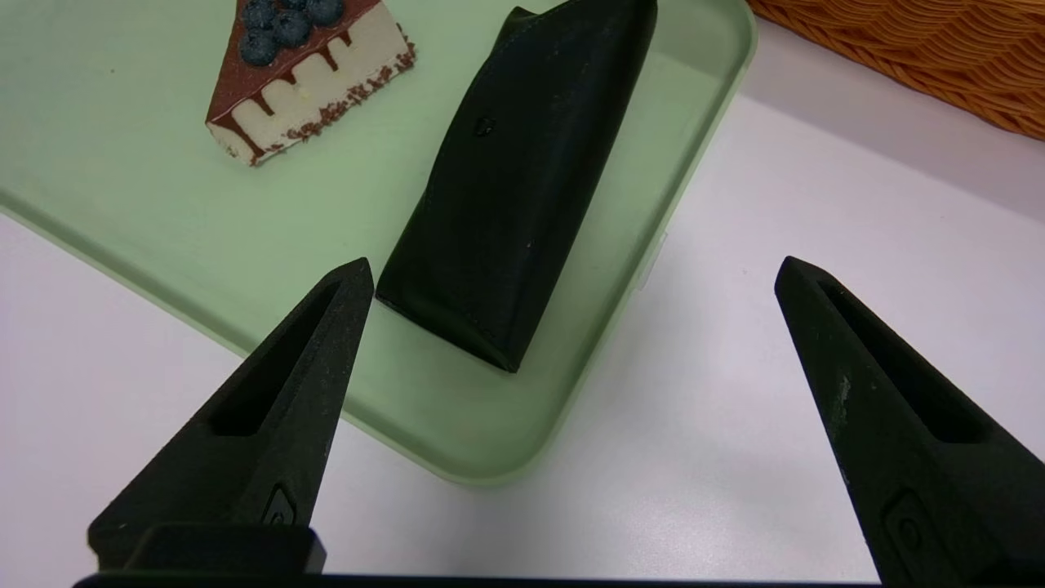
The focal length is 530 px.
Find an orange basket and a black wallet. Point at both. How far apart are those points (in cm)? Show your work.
Orange basket: pixel (959, 47), depth ≈ 21.8 cm
Black wallet: pixel (469, 276), depth ≈ 20.3 cm
Offset across the image ≈ 22.3 cm
Depth offset = 21.8 - 20.3 = 1.5 cm
Straight-line distance = √(offset across the image² + depth offset²) = √(22.3² + 1.5²) = 22.4 cm
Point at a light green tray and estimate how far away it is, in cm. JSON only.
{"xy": [219, 233], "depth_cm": 24.9}
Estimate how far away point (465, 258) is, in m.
0.205
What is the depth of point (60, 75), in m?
0.275
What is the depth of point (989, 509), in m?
0.060
